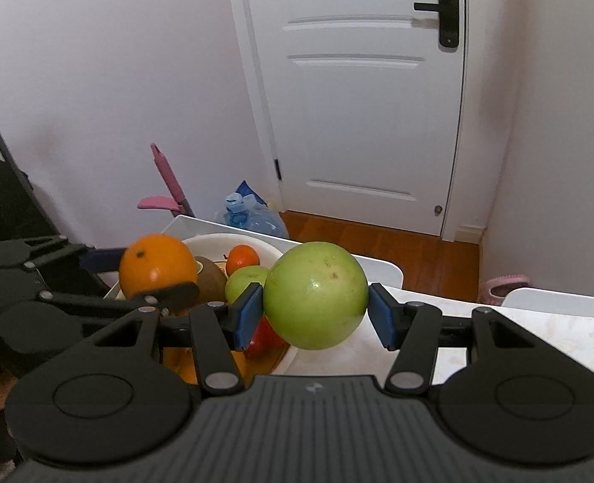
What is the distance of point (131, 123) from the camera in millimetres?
730

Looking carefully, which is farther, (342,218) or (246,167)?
(342,218)

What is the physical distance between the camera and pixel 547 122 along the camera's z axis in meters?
0.51

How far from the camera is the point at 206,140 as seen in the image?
1.04 metres

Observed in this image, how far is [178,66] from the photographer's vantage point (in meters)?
0.81

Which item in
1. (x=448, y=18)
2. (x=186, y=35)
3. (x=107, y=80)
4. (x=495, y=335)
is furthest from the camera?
(x=186, y=35)

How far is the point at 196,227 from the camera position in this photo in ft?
1.19

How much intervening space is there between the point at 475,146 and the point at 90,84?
1202 mm

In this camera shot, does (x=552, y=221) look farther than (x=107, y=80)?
No

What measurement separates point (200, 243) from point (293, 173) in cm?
111.5

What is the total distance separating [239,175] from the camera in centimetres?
126.6

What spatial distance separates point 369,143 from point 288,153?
1.213ft

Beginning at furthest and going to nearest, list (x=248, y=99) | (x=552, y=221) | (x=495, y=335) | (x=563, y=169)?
(x=248, y=99) > (x=552, y=221) > (x=563, y=169) > (x=495, y=335)

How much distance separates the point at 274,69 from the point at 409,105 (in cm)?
52.2

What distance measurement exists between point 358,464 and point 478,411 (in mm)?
25

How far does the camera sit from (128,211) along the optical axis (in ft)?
2.62

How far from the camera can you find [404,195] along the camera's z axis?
1.24 metres

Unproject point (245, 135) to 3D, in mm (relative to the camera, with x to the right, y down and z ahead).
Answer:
(-216, -433, 1235)

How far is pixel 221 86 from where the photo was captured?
1019 mm

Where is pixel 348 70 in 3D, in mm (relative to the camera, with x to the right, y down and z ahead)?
(175, -585, 961)

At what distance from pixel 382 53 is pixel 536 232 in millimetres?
726

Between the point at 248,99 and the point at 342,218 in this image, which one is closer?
the point at 248,99

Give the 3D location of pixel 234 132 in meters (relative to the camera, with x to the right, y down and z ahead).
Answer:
(-0.249, -0.421, 1.167)
